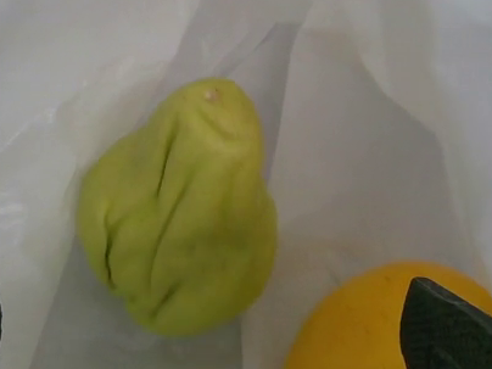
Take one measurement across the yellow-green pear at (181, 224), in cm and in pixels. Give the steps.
Physical size: about 6.4 cm
Endpoints: (110, 287), (264, 152)
Size in the image = sqrt((264 - 110)^2 + (287 - 152)^2) = 205 px
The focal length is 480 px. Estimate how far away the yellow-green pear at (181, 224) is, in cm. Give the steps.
Distance = focal length * physical size / size in the image = 480 * 6.4 / 205 = 15.0 cm
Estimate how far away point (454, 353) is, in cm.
7.6
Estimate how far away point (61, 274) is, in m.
0.178
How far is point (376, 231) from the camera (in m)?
0.203
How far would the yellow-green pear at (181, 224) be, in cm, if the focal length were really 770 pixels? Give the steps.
Distance = focal length * physical size / size in the image = 770 * 6.4 / 205 = 24.0 cm
